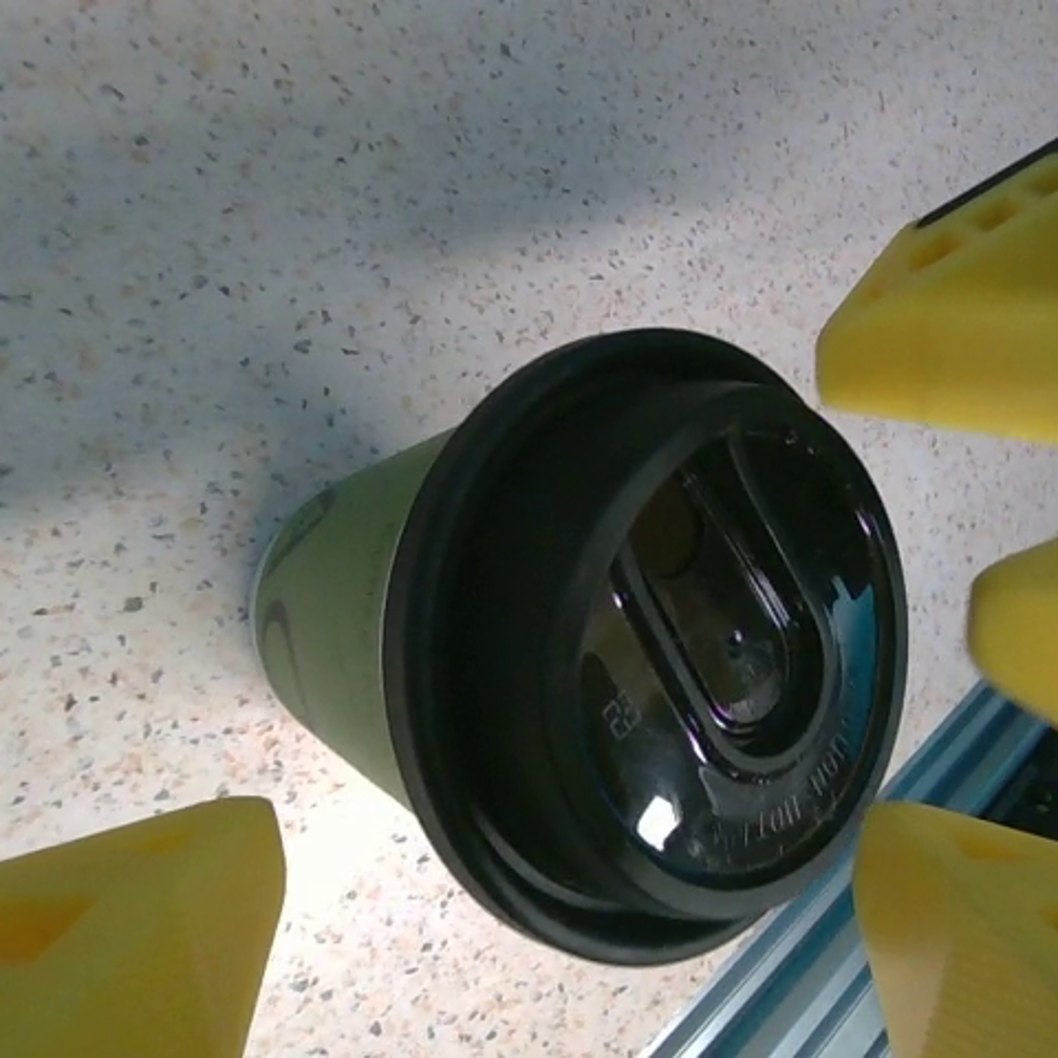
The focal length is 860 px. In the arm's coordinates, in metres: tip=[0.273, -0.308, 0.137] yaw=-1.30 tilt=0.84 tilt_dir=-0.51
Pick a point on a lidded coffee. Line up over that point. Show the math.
Lidded coffee: at (655, 673)
Where the gripper would land: (484, 811)
Error right in the image ≈ 0.017 m
Error up in the image ≈ 0.017 m
Image right, in the arm's axes = (cos(yaw), sin(yaw)) = (cos(-1.30), sin(-1.30)) = (0.267, -0.964)
Image up, in the arm's axes = (-sin(yaw), cos(yaw)) = (0.964, 0.267)
Move = error right * image right + error up * image up = 0.017 * (0.267, -0.964) + 0.017 * (0.964, 0.267) = (0.021, -0.012) m
New position = tip + move = (0.273, -0.308) + (0.021, -0.012) = (0.294, -0.320) m
Distance to move = sqrt(0.021^2 + (-0.012)^2) = 0.024 m
Already lined up (within 0.02 m)? 0.024 >= 0.02, so no
